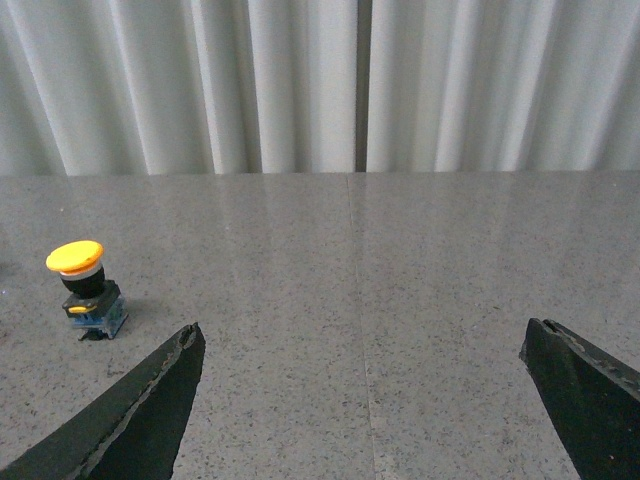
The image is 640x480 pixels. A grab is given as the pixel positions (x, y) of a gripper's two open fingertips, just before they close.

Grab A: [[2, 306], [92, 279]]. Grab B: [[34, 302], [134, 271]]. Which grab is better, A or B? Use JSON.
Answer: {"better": "B", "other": "finger_hits_object"}

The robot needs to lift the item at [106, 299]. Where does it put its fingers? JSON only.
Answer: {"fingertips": [[43, 300], [127, 273]]}

